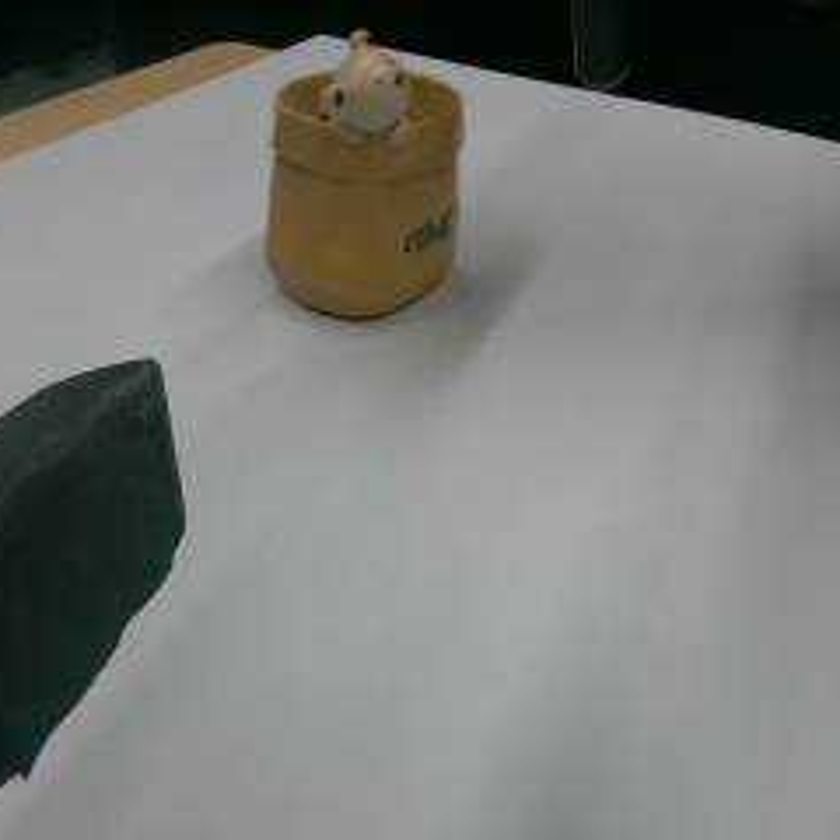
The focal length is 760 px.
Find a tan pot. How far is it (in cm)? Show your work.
Pixel: (362, 215)
Edges: (272, 191), (458, 199)
Size in the image = √((458 − 272)² + (199 − 191)²) = 186 px
Actual size ≈ 7.4 cm
Depth = focal length × actual size ÷ size in the image = 760 × 7.4 ÷ 186 = 30.2 cm
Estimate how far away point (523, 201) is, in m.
0.425
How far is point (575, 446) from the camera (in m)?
0.270
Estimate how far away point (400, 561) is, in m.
0.224
